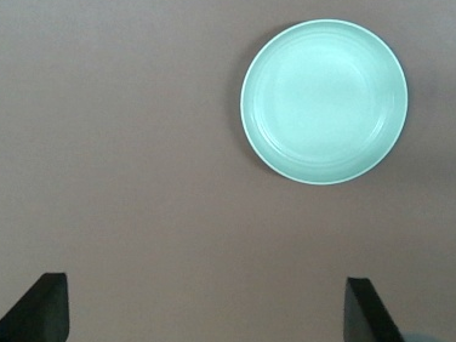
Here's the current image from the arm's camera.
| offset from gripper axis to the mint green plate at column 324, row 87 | Right by 116 mm, up by 68 mm. |
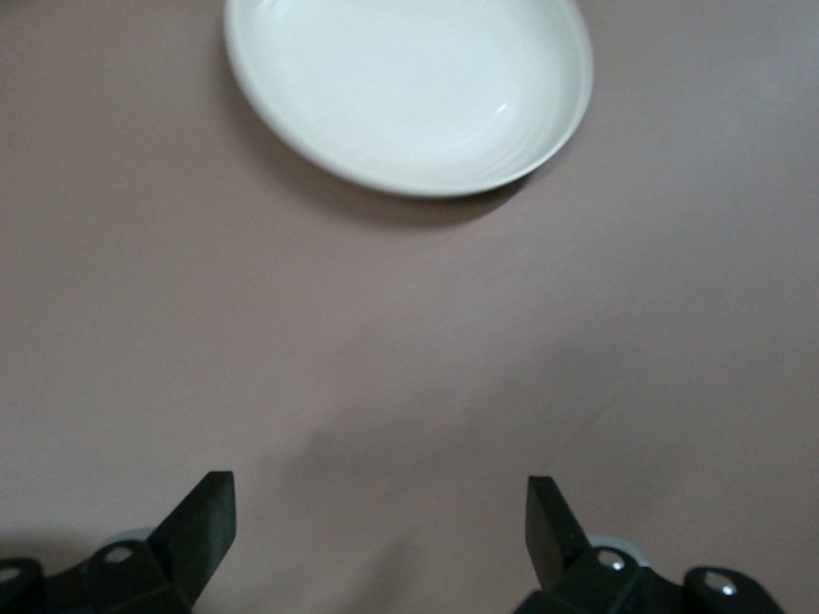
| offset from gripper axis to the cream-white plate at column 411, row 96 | Right by 9 mm, up by 176 mm. |
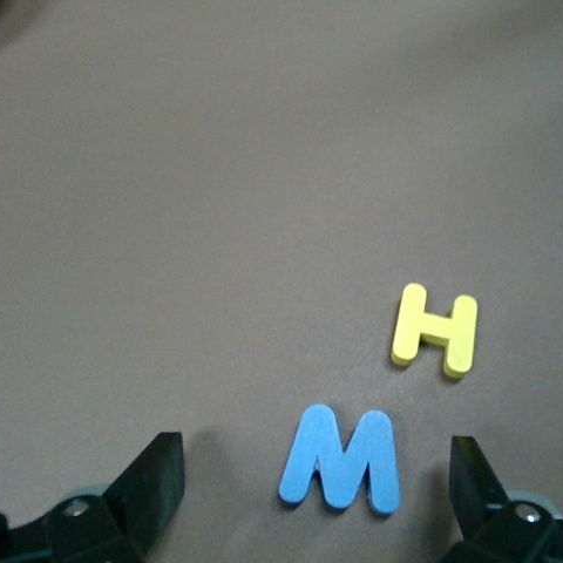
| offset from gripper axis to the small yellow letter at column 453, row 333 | Right by 51 mm, up by 44 mm. |
